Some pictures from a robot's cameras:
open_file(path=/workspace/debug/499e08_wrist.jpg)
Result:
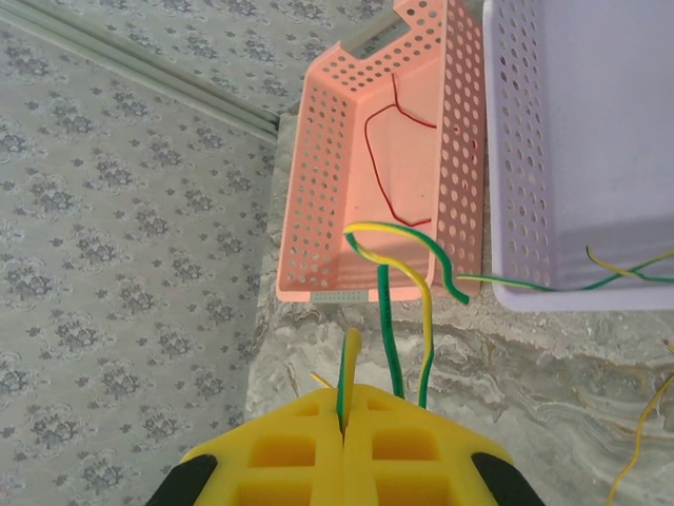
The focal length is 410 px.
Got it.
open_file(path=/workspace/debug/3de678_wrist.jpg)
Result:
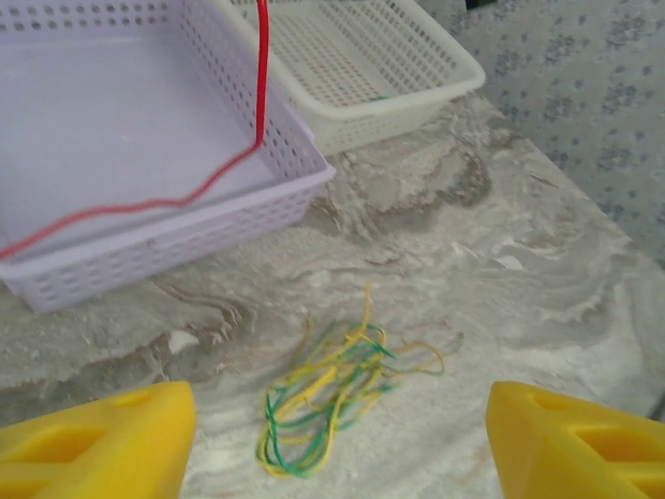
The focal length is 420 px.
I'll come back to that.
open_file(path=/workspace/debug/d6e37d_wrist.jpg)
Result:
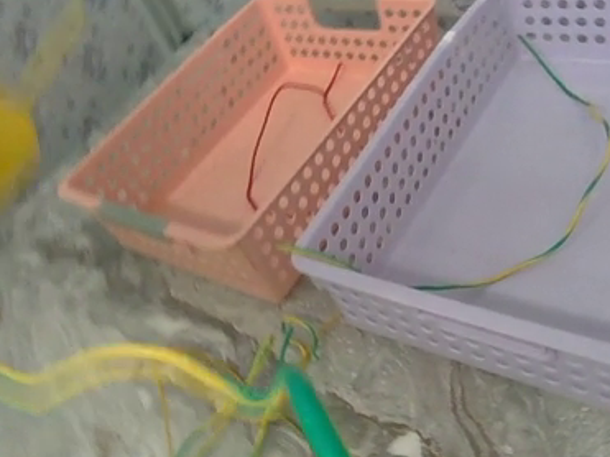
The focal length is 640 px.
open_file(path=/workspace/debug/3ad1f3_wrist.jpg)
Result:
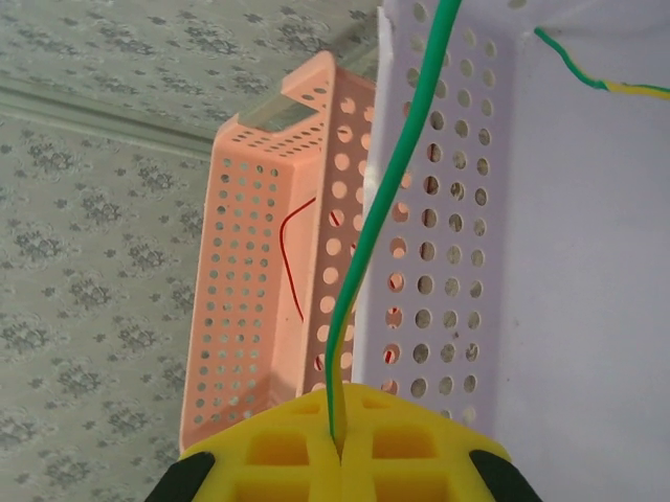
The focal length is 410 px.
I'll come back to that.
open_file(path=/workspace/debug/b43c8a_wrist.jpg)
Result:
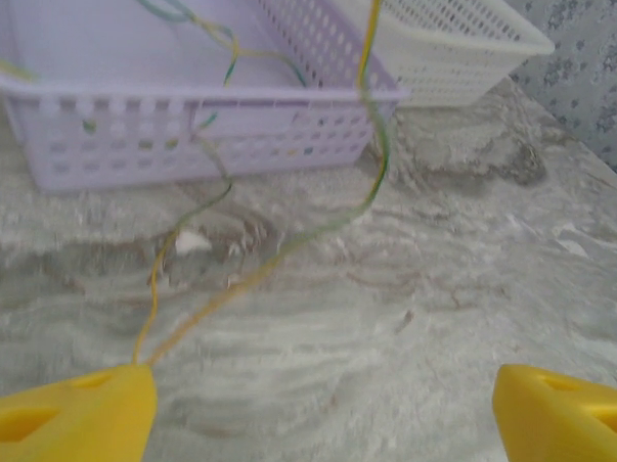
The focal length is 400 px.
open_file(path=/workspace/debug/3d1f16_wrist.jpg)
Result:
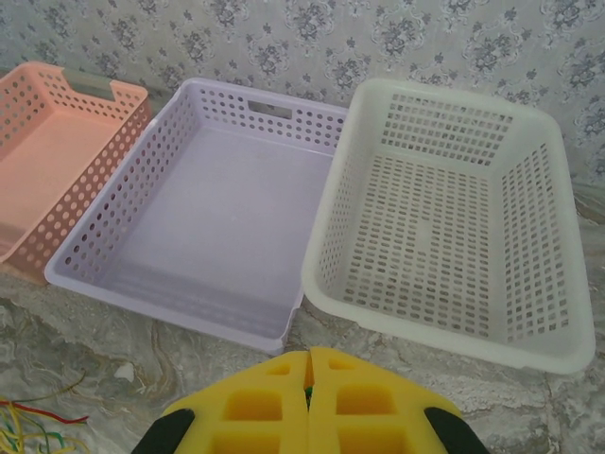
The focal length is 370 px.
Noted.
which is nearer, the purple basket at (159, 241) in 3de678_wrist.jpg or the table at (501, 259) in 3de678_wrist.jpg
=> the purple basket
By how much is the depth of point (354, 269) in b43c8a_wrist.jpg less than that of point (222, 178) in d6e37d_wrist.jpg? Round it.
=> 33 centimetres
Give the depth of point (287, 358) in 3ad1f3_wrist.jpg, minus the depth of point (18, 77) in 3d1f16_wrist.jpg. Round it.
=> -15 centimetres
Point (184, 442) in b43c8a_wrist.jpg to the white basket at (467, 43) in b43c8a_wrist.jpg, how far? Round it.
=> approximately 36 centimetres
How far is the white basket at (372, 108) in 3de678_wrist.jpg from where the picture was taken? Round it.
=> approximately 39 centimetres
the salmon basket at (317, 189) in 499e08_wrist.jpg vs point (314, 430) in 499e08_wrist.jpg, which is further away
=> the salmon basket at (317, 189) in 499e08_wrist.jpg
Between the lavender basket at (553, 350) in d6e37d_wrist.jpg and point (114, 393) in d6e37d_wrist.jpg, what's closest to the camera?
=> the lavender basket at (553, 350) in d6e37d_wrist.jpg
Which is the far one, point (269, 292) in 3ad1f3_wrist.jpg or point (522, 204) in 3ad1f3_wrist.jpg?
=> point (269, 292) in 3ad1f3_wrist.jpg
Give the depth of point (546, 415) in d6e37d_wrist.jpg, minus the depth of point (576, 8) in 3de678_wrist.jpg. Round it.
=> -25 centimetres
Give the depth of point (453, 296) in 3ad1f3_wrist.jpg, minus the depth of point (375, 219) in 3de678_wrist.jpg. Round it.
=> -27 centimetres
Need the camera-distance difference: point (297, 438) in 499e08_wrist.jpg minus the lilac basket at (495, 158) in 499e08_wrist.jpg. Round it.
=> approximately -21 centimetres
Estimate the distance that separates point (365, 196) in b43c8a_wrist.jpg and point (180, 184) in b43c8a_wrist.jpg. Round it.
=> approximately 15 centimetres
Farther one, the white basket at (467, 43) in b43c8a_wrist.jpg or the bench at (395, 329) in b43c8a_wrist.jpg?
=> the white basket
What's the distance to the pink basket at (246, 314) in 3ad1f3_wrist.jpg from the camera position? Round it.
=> approximately 39 centimetres
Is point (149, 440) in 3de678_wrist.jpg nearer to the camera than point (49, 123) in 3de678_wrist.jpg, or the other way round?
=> point (149, 440) in 3de678_wrist.jpg
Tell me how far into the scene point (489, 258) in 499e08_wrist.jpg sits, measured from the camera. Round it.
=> approximately 36 centimetres
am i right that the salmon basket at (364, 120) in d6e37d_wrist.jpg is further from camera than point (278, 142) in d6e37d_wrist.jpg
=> no
